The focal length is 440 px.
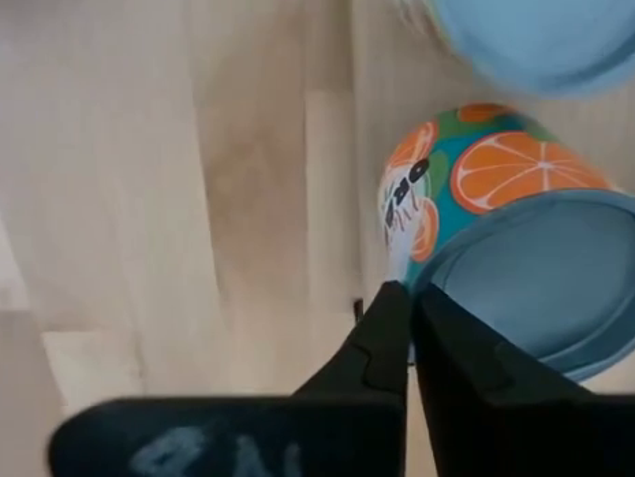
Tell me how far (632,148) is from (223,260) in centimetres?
19.4

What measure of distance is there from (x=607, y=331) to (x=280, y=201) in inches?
5.59

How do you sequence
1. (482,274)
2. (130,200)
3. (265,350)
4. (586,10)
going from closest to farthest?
(586,10), (482,274), (130,200), (265,350)

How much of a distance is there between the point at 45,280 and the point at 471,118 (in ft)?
0.676

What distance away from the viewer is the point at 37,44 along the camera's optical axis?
0.181 metres

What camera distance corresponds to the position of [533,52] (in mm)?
90

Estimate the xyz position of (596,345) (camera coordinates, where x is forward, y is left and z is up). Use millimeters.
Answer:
(119, -80, -31)

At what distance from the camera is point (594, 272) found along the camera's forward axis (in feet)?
0.376

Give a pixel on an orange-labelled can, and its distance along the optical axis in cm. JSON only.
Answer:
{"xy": [526, 250], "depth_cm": 11.3}

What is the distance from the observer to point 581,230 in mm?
109

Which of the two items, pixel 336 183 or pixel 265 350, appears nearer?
pixel 336 183

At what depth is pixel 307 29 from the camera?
18.0cm

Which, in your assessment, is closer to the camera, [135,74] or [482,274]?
[482,274]

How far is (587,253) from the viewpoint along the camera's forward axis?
112 millimetres

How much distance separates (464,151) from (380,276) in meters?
0.115

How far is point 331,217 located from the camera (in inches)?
8.43

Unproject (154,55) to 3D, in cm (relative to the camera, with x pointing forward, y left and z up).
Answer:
(18.3, 6.4, 7.3)

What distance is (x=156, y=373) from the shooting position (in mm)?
248
